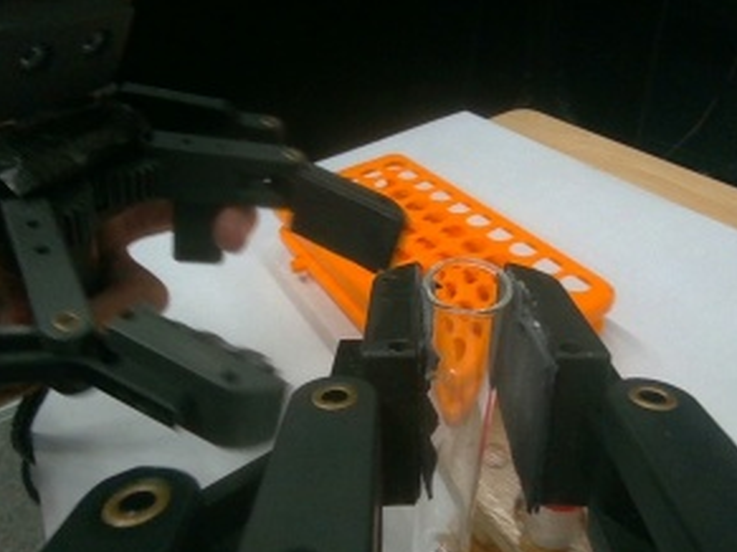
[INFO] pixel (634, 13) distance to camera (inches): 55
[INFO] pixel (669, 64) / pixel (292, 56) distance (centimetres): 97
